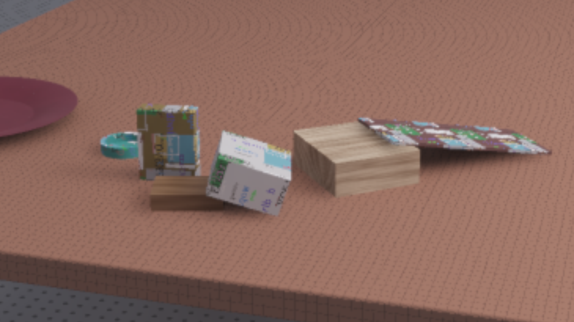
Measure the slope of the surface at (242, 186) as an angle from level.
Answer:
90°
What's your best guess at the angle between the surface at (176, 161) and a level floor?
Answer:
90°
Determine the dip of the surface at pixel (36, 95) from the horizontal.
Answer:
15°
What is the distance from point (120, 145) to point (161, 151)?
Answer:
12.0 centimetres
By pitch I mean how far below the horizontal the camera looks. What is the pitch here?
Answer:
21°
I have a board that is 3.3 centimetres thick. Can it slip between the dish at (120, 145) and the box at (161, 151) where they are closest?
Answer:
yes
